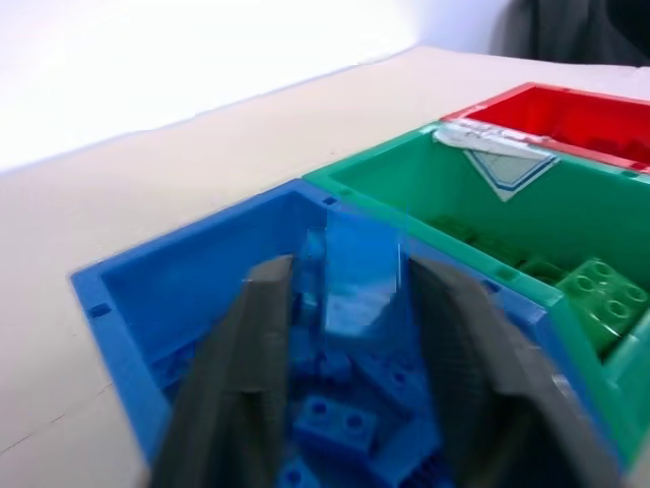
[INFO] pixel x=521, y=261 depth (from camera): 0.253 m.
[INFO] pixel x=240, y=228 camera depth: 0.200 m.
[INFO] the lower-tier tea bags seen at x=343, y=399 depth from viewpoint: Lower-tier tea bags not visible.
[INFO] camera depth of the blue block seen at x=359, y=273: 0.097 m.
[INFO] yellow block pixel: Yellow block not visible.
